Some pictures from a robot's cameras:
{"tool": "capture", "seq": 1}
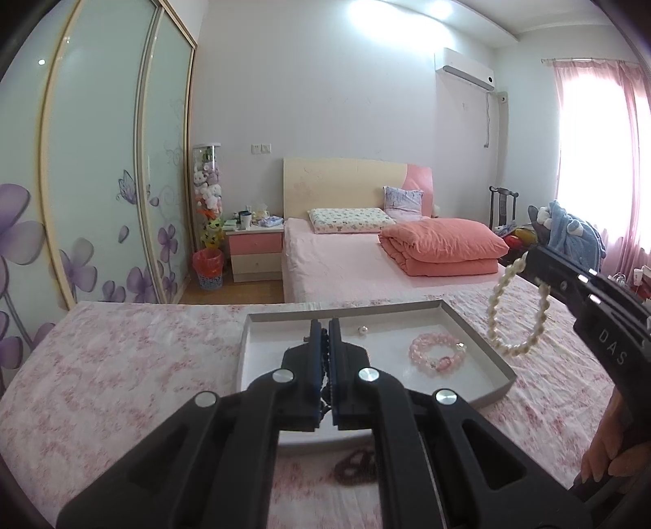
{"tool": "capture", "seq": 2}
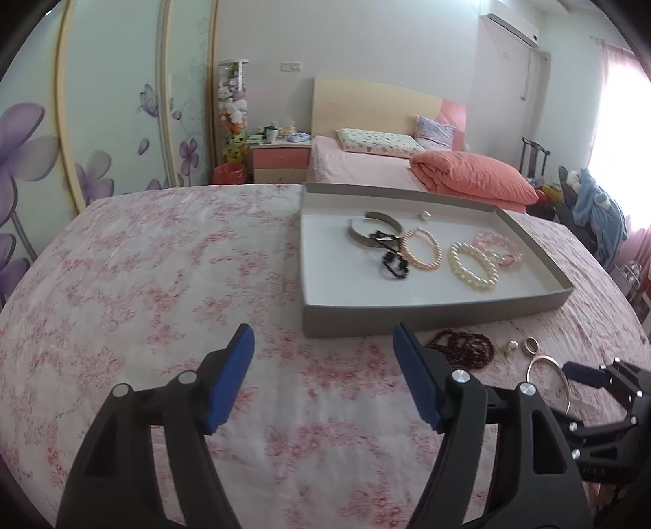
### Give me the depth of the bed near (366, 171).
135.3 centimeters

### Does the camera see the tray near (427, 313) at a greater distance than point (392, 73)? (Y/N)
N

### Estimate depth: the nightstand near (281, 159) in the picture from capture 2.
176.8 centimeters

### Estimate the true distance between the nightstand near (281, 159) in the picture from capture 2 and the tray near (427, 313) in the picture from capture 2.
185.6 centimeters

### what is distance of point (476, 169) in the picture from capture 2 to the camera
104.6 centimeters

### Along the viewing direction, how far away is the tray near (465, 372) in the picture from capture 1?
27.8 centimeters

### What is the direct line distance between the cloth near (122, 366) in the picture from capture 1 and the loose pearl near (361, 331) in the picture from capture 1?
36.2 centimeters

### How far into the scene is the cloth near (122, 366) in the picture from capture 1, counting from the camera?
24.5 centimeters

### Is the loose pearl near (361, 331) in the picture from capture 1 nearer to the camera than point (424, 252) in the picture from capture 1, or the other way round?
The loose pearl near (361, 331) in the picture from capture 1

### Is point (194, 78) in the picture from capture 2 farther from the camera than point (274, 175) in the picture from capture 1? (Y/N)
N

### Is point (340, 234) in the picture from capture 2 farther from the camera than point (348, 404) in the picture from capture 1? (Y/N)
Y

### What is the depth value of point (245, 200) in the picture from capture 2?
33.4 centimeters

